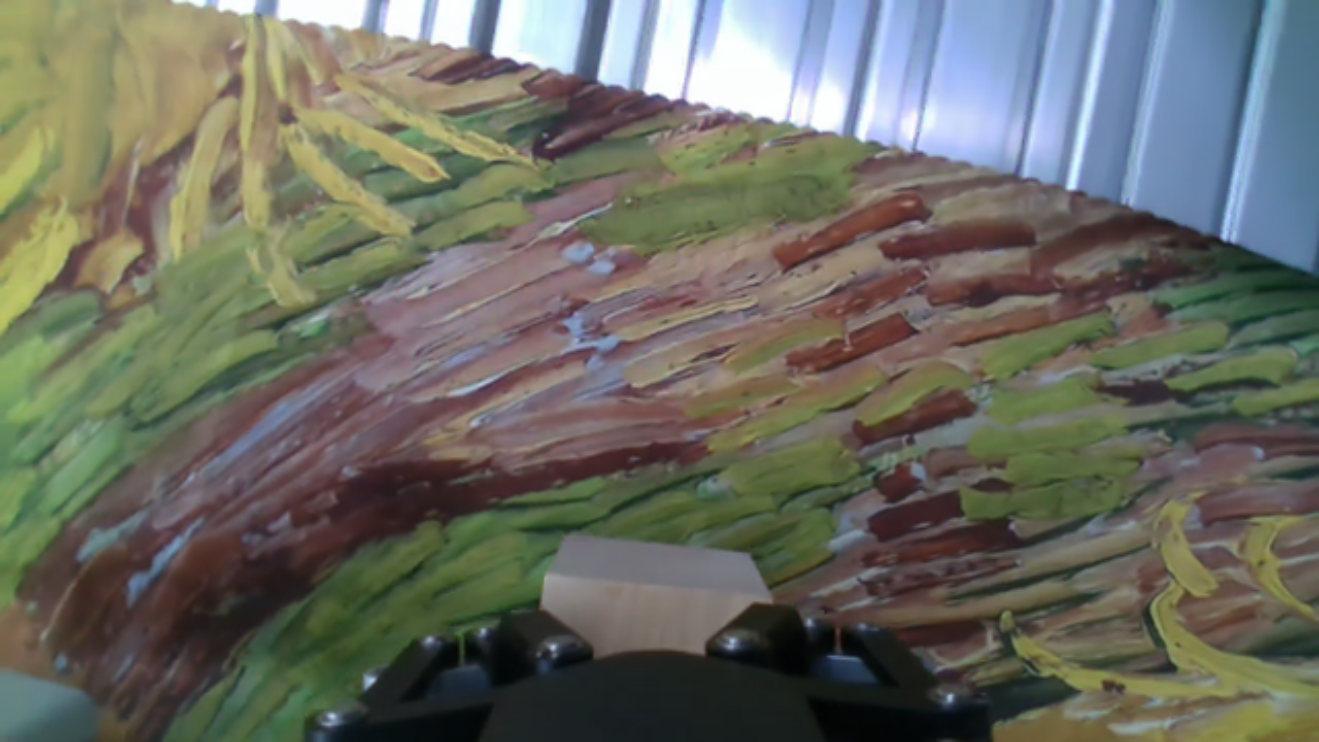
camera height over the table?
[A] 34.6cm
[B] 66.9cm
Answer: [A]
